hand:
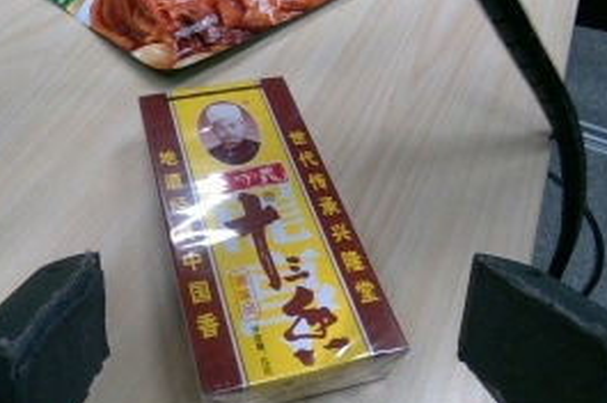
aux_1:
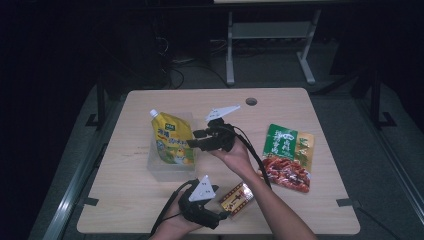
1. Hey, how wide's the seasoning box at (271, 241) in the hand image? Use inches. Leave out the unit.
2.2
